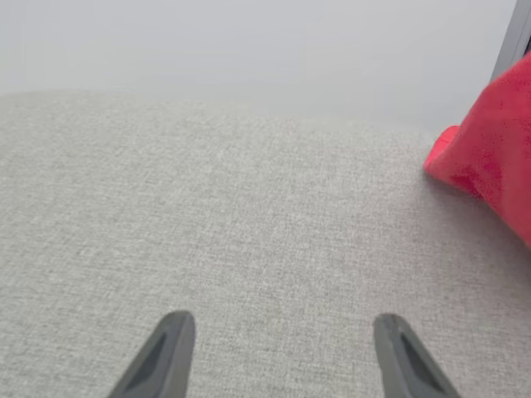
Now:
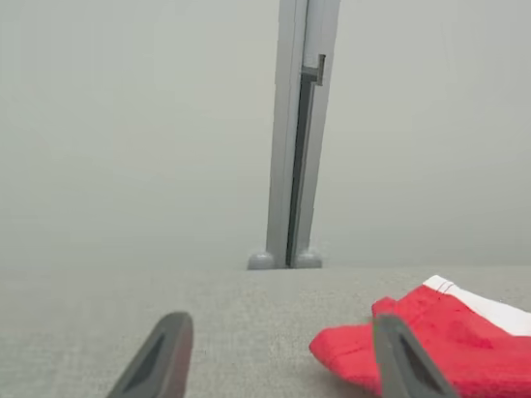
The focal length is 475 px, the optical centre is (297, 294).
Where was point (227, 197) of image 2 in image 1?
[448, 74]
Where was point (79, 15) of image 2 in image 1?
out of view
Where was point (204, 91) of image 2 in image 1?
out of view
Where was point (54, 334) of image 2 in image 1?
[328, 142]
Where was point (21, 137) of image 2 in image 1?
out of view
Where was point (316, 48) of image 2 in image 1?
out of view
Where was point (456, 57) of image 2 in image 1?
out of view
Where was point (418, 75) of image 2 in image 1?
out of view
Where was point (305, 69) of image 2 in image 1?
out of view
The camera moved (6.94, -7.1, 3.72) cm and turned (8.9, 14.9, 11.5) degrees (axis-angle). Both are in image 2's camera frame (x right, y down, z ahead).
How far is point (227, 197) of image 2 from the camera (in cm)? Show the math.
Match in image 1: (448, 74)
Lens distortion: small
With the camera's turn undone = (448, 74) rotated by (-8.9, -14.9, -11.5) degrees = (280, 153)
Shift in x = 280 - 227 = 53 px
Pixels from centre = 280 - 297 = -17 px
Depth = (focal length × move right - pixels from centre × move ahead) / shift = (475 × 6.94 - (-17) × 3.72) / 53 = (3296.5 - (-63.24)) / 53 = 3359.74 / 53 = 63.4 cm
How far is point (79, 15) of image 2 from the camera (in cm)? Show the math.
Match in image 1: out of view, so can't triangulate
Depth by eye ≈ 48.9 cm
